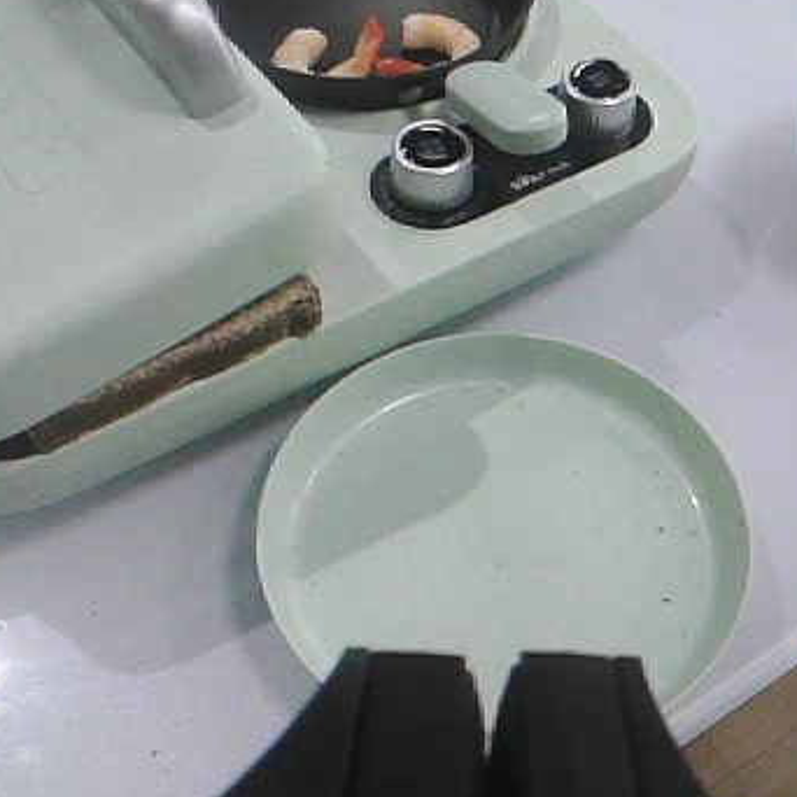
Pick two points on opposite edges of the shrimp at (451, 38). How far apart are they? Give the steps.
True size ≈ 3.7 cm
Opposite edges: (404, 28), (480, 44)
Apparent size = √((480 − 404)² + (44 − 28)²) = 78 px
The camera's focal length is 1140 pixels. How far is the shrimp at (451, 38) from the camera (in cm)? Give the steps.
Distance = focal length × true size / apparent size = 1140 × 3.7 / 78 = 54.1 cm
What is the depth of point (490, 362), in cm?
48.1
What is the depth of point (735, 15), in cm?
64.7
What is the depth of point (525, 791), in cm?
8.9
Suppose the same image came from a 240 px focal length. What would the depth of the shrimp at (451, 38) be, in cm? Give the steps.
Distance = focal length × true size / apparent size = 240 × 3.7 / 78 = 11.4 cm
